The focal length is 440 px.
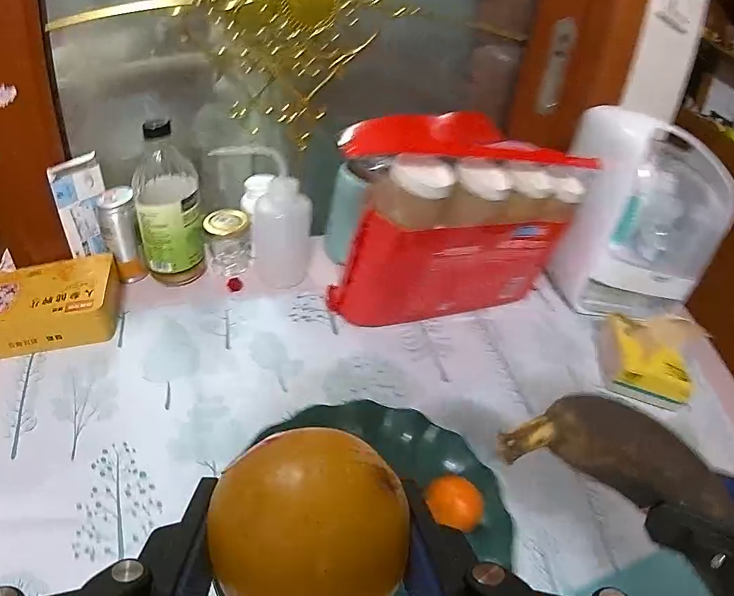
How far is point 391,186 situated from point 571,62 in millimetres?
420

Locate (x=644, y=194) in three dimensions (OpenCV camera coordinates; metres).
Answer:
(0.413, -0.171, 0.539)

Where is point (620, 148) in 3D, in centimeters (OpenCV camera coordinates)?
(30.8, -19.2, 44.0)

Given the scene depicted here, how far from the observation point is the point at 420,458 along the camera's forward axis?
354mm

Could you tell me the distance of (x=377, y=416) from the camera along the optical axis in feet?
1.202

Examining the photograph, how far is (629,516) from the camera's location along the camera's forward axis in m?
0.351

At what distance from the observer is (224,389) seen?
0.385m

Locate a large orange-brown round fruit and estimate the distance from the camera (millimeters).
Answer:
[309, 531], 76 millimeters

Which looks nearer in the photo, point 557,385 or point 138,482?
point 138,482

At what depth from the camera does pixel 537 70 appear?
0.528 m

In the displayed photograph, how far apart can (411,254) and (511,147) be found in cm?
15.1

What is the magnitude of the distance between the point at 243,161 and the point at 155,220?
4.51 inches

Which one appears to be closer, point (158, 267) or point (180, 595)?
point (180, 595)

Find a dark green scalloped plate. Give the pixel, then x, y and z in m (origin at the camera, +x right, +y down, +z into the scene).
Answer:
(488, 501), at (0.106, 0.162, 0.322)

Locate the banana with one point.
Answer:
(620, 448)

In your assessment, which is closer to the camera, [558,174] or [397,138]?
[397,138]

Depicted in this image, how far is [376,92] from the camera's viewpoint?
1.706ft

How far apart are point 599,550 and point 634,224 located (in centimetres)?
44.6

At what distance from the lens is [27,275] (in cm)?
39.5

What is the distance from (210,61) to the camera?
1.445 ft
